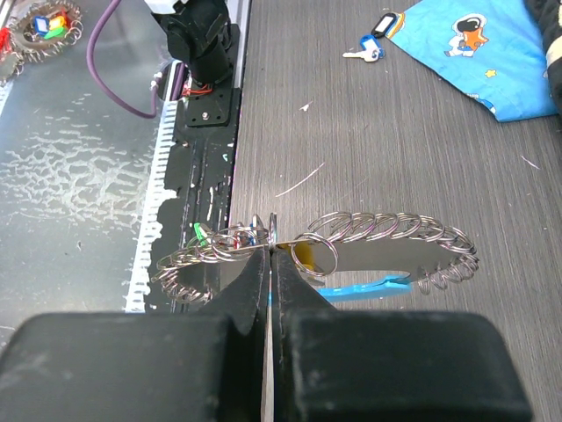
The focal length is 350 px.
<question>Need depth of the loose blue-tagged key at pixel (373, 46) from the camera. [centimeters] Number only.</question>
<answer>51.2</answer>
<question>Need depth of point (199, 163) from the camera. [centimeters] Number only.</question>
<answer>50.5</answer>
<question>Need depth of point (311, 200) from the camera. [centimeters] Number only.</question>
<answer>45.2</answer>
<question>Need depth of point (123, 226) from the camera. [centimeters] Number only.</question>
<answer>49.3</answer>
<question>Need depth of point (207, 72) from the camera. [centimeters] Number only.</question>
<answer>51.1</answer>
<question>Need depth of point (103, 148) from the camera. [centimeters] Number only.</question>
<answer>55.2</answer>
